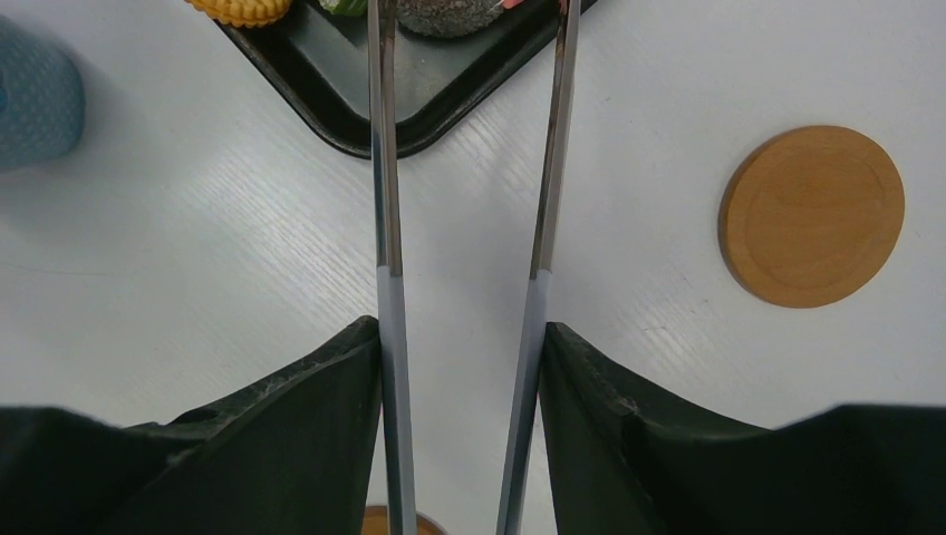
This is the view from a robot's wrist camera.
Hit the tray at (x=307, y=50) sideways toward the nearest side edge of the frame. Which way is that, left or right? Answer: left
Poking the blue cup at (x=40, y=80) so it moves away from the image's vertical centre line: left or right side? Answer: right
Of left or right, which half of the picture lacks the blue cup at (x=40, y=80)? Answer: right
